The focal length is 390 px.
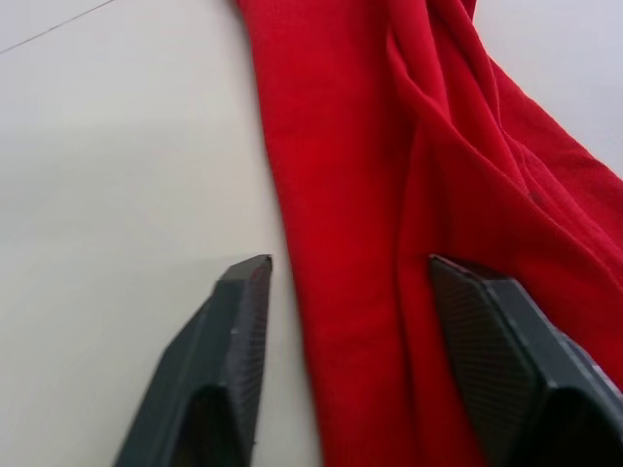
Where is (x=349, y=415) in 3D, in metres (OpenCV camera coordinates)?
(0.008, 0.038, 0.078)

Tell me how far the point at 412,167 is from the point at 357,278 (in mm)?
35

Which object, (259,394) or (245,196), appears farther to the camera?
(245,196)

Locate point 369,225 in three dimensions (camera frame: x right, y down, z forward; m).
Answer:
(0.015, -0.002, 0.101)

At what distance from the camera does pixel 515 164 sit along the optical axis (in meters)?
0.103

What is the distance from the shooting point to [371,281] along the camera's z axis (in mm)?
93

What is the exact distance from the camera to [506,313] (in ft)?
0.209

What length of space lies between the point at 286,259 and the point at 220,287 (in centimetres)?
3.2

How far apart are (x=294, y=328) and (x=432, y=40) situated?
95 millimetres

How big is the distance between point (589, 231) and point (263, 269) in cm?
8.7

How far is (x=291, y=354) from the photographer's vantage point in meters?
0.090

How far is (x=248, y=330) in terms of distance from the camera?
2.73 inches

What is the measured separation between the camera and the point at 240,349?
0.210 feet

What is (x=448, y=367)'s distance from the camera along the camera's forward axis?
8.3 cm

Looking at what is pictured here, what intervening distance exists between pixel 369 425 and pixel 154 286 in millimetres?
62

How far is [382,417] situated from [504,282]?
37 millimetres

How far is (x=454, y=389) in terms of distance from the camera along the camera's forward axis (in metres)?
0.081

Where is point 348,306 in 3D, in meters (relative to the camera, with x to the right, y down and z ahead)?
(0.009, 0.017, 0.089)

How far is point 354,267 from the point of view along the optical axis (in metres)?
0.095
